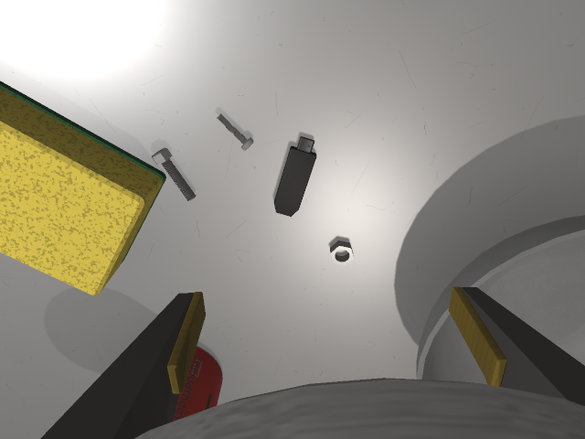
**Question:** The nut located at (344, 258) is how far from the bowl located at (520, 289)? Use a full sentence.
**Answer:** The bowl located at (520, 289) and the nut located at (344, 258) sit about 4.5 in from each other.

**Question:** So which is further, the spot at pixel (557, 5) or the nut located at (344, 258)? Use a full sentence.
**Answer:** Between the spot at pixel (557, 5) and the nut located at (344, 258), the one lying at greater depth is the nut located at (344, 258).

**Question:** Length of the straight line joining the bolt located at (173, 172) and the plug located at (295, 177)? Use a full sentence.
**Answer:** Measured in 3D, the distance from the bolt located at (173, 172) to the plug located at (295, 177) is 2.7 in.

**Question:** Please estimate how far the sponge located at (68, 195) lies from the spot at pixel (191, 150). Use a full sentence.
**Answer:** The actual distance between the sponge located at (68, 195) and the spot at pixel (191, 150) is close to 2.6 in.

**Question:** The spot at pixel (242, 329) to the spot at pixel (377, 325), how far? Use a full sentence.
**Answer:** The estimated distance from the spot at pixel (377, 325) to the spot at pixel (242, 329) is 3.7 in.

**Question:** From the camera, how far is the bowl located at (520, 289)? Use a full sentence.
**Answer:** In camera coordinates, the bowl located at (520, 289) has a depth of 10.1 in.

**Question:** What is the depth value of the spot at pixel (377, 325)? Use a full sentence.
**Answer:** In this image, the depth of the spot at pixel (377, 325) is roughly 11.0 in.

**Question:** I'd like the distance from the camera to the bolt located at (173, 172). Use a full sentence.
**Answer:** The bolt located at (173, 172) has a depth from the camera of 8.9 in.

